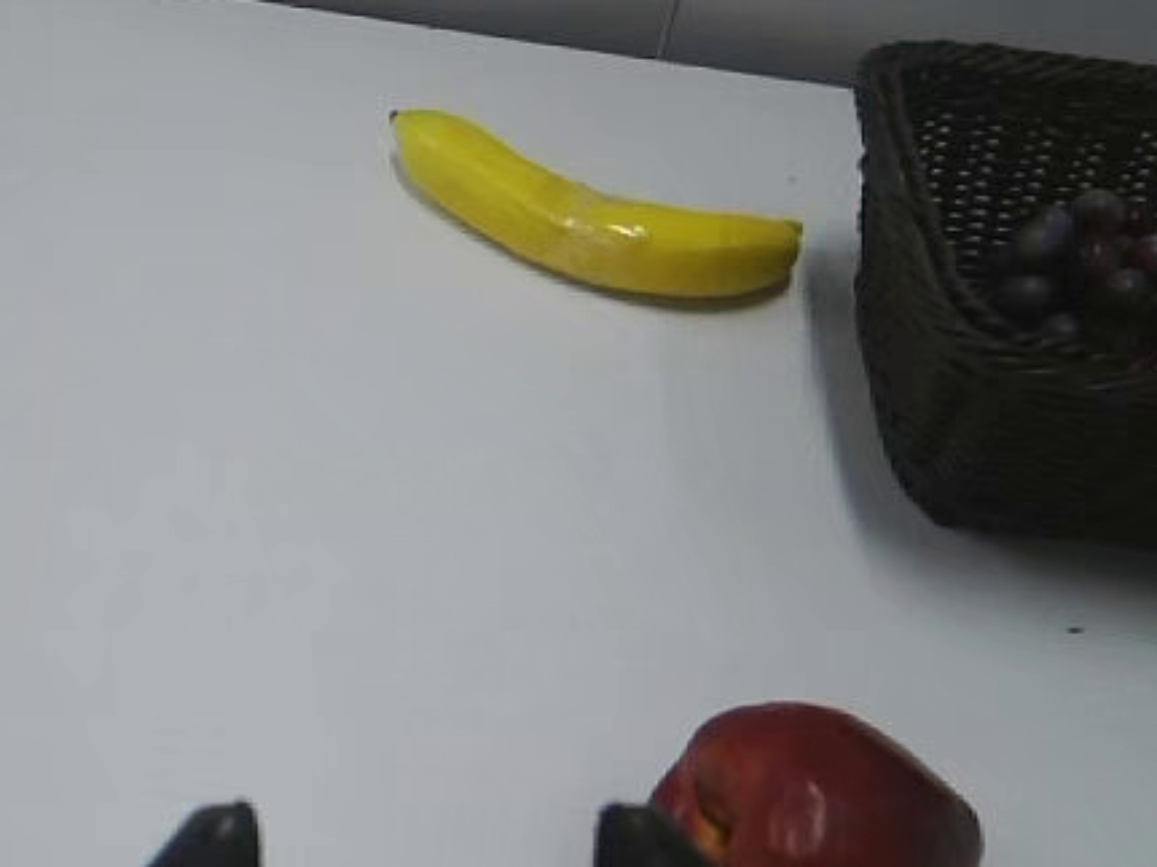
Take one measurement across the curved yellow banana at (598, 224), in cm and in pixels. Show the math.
Real size ~ 16.4 cm
Opposite edges: (398, 163), (788, 283)
Size in the image = sqrt((788 - 398)**2 + (283 - 163)**2) = 408 px
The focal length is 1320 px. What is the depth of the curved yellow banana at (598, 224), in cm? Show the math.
Depth = focal length * real size / size in the image = 1320 * 16.4 / 408 = 53.1 cm
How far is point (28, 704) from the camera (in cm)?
38.1
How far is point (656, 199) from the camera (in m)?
0.565
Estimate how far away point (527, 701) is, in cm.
39.1
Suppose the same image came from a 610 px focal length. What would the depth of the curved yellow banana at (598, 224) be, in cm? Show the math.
Depth = focal length * real size / size in the image = 610 * 16.4 / 408 = 24.5 cm
